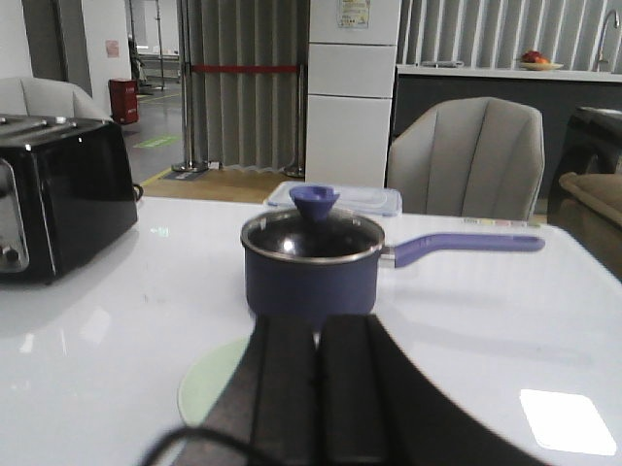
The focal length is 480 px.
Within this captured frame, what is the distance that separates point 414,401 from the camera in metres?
0.08

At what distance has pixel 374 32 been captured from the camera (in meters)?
3.14

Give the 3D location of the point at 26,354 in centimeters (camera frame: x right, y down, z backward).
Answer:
(-28.2, 13.4, -48.5)

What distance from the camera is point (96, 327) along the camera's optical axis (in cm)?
53.4

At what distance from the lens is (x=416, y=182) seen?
5.305ft

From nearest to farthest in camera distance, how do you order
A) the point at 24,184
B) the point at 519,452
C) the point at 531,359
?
the point at 519,452 → the point at 531,359 → the point at 24,184

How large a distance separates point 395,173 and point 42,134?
3.768 ft

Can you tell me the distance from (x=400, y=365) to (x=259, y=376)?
2.7 cm

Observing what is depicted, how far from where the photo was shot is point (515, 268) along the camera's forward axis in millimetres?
721

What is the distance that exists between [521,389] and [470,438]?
0.44 meters

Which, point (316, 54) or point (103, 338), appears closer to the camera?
point (103, 338)

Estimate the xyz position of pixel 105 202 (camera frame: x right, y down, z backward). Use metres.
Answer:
(-0.293, -0.028, -0.696)

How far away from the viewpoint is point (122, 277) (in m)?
0.65

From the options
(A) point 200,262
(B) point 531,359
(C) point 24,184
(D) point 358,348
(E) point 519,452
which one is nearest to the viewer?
(E) point 519,452

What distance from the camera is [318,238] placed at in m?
0.54

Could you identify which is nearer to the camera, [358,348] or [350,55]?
[358,348]

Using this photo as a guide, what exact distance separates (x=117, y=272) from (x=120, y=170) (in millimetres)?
166

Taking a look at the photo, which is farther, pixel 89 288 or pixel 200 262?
pixel 200 262

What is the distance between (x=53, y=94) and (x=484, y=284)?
161.3cm

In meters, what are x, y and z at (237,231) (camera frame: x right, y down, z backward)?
(-0.121, 0.017, -0.821)

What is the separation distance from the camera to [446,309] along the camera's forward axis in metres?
0.60

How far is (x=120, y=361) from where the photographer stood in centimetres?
47.8

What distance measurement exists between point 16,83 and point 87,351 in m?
1.51
